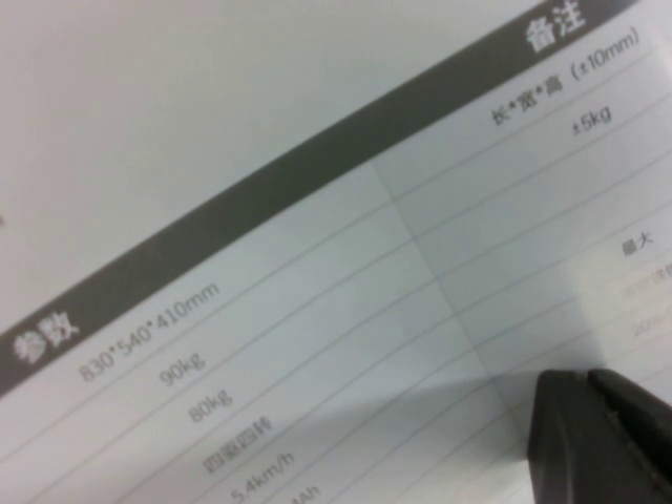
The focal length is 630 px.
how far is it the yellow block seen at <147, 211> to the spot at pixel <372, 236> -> I can't find the yellow block in this picture.
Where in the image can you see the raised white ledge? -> No raised white ledge in view, so I can't say.
